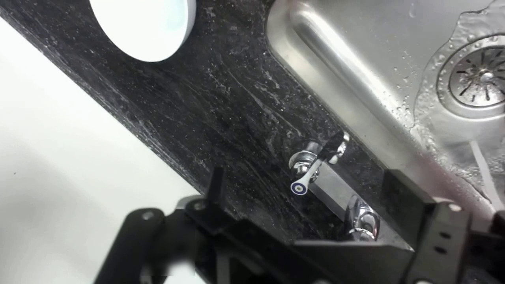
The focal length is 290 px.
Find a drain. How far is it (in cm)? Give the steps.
Position in the image: (470, 89)
Edge pixels: (471, 44), (471, 117)
Apparent size = 117 - 44 = 73 px
Actual size ~ 10.2 cm
Distance from the camera = focal length * actual size / apparent size = 290 * 10.2 / 73 = 40.5 cm
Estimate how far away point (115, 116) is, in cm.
31.1
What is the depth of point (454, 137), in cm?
43.0
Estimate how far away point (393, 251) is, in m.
0.093
